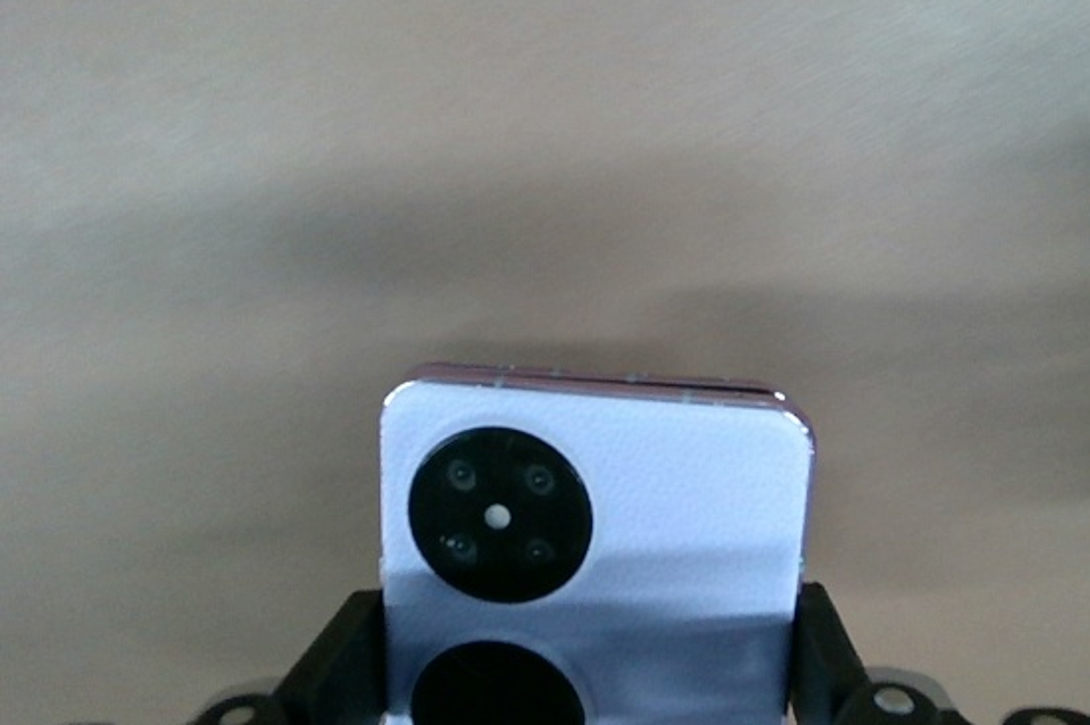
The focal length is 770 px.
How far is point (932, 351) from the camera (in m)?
0.20
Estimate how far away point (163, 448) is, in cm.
22.0
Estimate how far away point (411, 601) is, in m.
0.14
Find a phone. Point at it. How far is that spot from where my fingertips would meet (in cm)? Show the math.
Where the fingertips would meet: at (588, 609), depth: about 16.4 cm
Phone: at (597, 533), depth: about 13.6 cm
Forward = object depth - fingertip depth = 13.6 - 16.4 = -2.8 cm
Right of the fingertips: about 0.3 cm
Down from the fingertips: about -2.4 cm
Straight-line distance = sqrt(forward^2 + right^2 + down^2) = sqrt((-2.8)^2 + 0.3^2 + (-2.4)^2) = 3.7 cm
